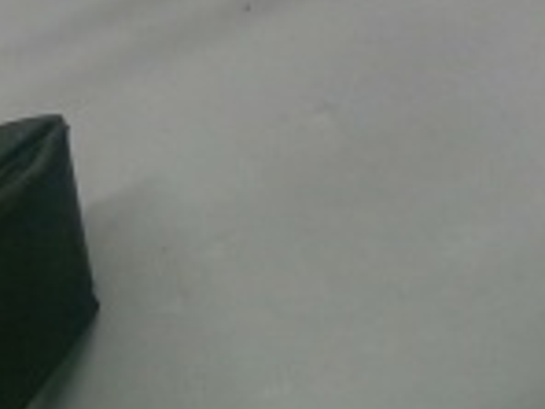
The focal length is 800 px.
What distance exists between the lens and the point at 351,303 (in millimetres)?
99

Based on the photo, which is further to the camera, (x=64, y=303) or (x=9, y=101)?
(x=9, y=101)

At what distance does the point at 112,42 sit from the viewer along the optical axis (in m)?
0.116

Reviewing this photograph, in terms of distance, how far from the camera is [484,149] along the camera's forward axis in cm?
10.2

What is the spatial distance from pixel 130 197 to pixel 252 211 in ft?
0.052

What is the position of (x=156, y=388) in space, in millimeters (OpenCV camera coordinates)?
(-13, 22, 100)

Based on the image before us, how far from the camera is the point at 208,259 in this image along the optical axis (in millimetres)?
104

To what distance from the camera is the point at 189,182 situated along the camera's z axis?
10.8 centimetres

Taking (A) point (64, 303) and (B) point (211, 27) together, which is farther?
(B) point (211, 27)

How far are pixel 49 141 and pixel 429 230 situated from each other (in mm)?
45

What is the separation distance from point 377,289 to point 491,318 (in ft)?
0.047

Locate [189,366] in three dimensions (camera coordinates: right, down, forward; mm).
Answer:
(-9, 19, 100)

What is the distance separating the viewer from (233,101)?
110mm

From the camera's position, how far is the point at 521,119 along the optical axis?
102mm

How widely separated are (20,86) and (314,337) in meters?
0.053

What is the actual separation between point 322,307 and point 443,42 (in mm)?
40

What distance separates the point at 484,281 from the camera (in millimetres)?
97

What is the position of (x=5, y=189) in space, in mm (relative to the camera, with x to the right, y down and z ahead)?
(-23, -1, 76)

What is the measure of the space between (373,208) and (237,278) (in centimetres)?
1.9

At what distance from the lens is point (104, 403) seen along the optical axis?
0.101 m
